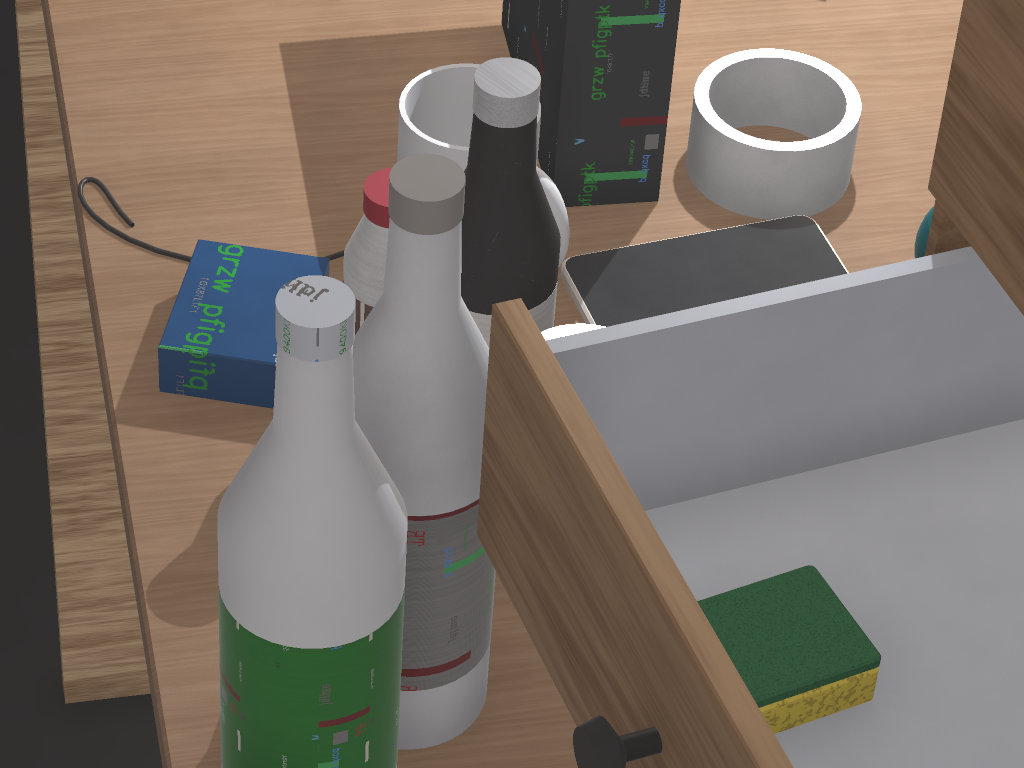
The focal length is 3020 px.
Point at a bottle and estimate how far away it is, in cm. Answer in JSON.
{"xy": [311, 563], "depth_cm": 117.6}
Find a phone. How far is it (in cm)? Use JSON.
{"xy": [698, 269], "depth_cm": 160.7}
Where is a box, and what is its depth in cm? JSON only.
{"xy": [229, 323], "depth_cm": 152.0}
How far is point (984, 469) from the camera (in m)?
1.302
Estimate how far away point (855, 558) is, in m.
1.258
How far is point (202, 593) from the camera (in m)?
1.427
